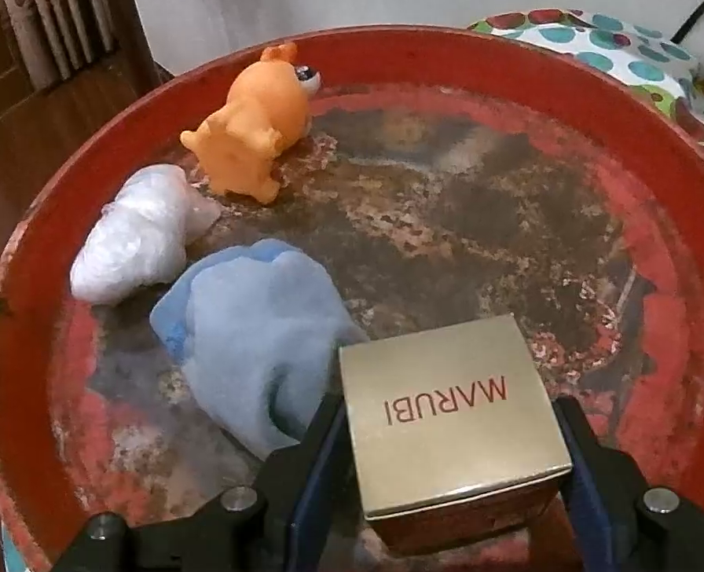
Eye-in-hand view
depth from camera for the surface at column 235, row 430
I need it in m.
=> It's about 0.130 metres away.
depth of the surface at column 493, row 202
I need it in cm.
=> It's about 21.4 centimetres away.
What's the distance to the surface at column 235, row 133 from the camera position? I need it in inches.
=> It's about 7.9 inches away.
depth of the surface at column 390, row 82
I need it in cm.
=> The surface at column 390, row 82 sits about 28.5 centimetres away.
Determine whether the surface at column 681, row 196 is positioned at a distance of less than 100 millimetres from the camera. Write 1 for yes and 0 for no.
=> 0
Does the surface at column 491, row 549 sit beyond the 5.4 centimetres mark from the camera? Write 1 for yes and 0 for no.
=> 1
